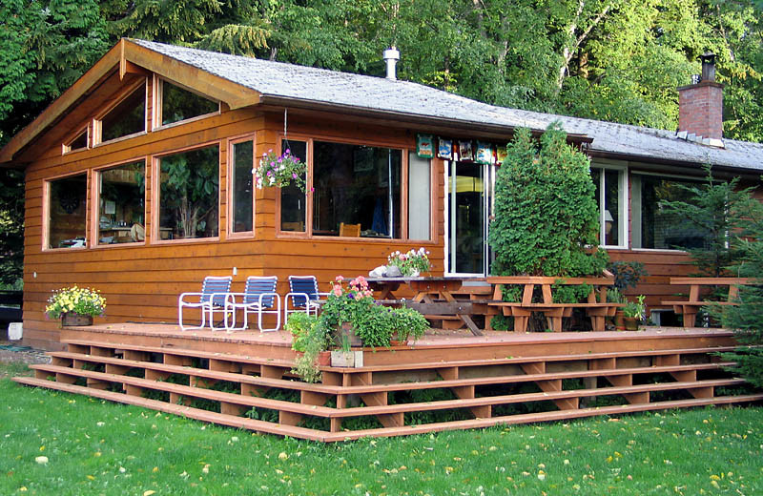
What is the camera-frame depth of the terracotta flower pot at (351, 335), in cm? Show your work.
Edges: (343, 322), (360, 347)
Actual span across the view ≈ 24.4 cm
Apparent span = √((360 − 343)² + (347 − 322)²) = 30 px
Focal length ≈ 820 px
Distance from the camera = focal length × actual span ÷ apparent span = 820 × 24.4 ÷ 30 = 666.9 cm
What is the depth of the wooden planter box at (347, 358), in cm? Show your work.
Edges: (330, 359), (363, 359)
Actual span across the view ≈ 27.0 cm
Apparent span = 363 − 330 = 33 px
Distance from the camera = focal length × actual span ÷ apparent span = 820 × 27.0 ÷ 33 = 670.9 cm
